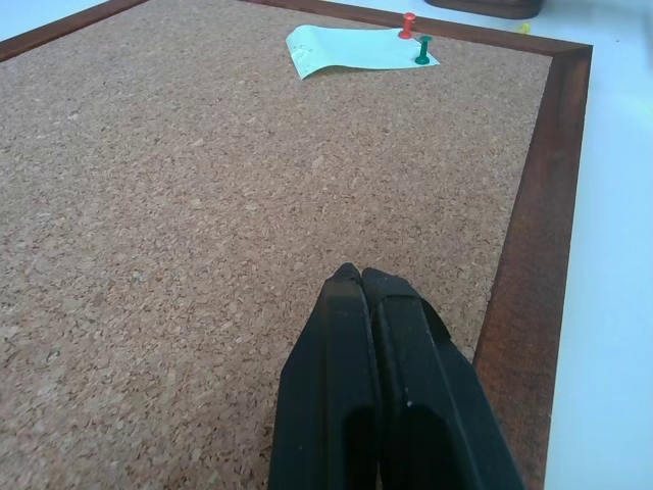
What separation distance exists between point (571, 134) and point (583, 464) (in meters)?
0.126

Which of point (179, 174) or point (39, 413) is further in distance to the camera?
point (179, 174)

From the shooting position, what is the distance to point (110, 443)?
8.5cm

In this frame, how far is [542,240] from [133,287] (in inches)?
4.76

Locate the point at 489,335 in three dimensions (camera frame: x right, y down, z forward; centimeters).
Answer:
(4.1, 2.1, 10.2)

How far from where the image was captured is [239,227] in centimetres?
12.7

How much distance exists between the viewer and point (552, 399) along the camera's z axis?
0.298 ft

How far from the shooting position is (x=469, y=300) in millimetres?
109

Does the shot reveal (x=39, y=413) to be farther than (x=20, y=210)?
No

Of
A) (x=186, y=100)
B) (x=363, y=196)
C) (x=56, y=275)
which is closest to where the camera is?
(x=56, y=275)

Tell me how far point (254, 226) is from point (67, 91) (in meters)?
0.131

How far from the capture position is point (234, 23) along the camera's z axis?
0.785 feet

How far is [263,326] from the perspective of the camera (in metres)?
0.104

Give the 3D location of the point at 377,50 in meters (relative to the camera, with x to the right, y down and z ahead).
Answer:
(0.027, -0.108, 0.213)

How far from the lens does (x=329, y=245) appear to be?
0.399 ft

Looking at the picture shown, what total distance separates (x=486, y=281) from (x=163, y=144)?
12.7cm

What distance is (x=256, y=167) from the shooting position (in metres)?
0.146

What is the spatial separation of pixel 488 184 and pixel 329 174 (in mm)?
56

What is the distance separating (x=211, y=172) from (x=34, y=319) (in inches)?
2.78

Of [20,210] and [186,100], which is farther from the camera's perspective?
[186,100]

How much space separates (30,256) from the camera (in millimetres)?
118

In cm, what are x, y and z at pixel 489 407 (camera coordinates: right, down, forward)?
(2.5, 2.4, 6.1)

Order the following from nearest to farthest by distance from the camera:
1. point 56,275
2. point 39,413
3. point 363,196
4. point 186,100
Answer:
point 39,413 → point 56,275 → point 363,196 → point 186,100
